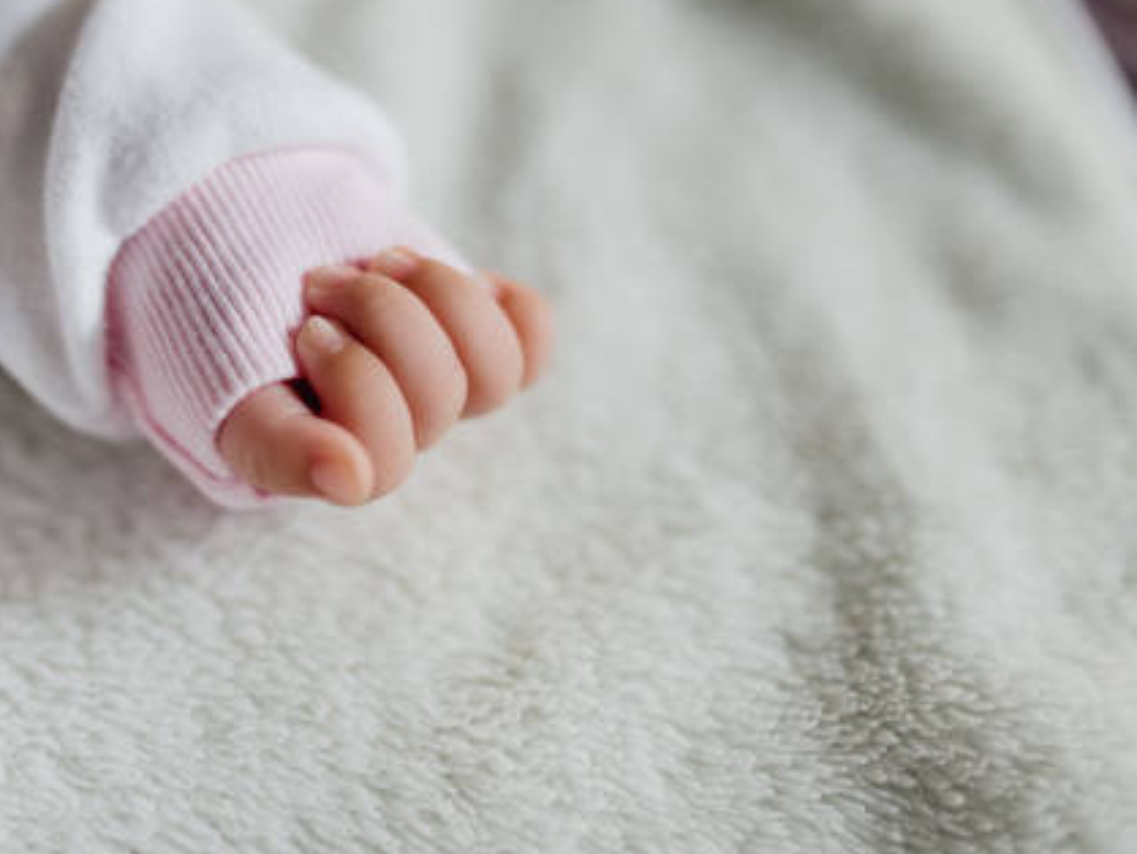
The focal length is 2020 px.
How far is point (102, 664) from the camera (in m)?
0.305
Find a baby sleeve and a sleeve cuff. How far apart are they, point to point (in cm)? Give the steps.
Baby sleeve: pixel (115, 167), depth: about 30.7 cm
Sleeve cuff: pixel (238, 295), depth: about 29.4 cm
Offset in the image plane: about 2.7 cm
Depth offset = 30.7 - 29.4 = 1.3 cm
Distance = sqrt(offset in the image plane^2 + depth offset^2) = sqrt(2.7^2 + 1.3^2) = 3.0 cm
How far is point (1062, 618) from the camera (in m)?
0.307
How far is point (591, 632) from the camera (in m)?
0.309
